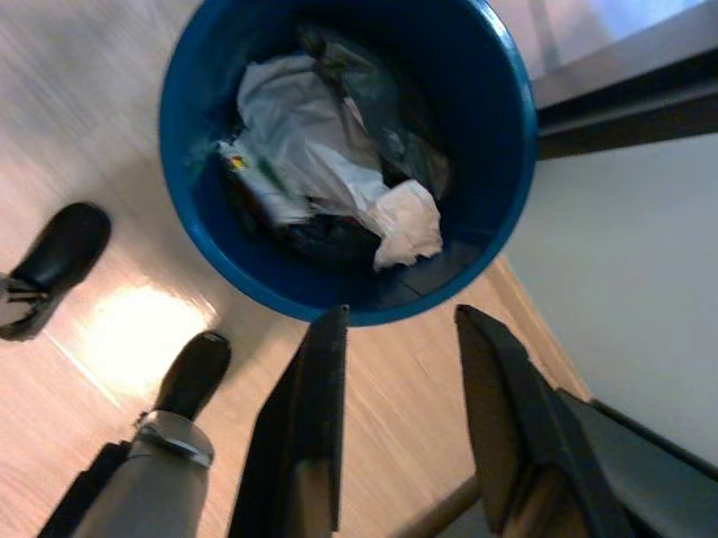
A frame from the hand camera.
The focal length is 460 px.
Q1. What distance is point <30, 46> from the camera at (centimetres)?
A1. 52.4 centimetres.

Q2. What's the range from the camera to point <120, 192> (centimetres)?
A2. 56.4 centimetres.

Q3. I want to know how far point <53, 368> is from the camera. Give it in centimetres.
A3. 56.0 centimetres.

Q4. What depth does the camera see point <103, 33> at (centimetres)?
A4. 54.1 centimetres.

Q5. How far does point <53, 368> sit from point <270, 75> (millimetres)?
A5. 448 millimetres.

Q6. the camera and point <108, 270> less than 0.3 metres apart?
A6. No.

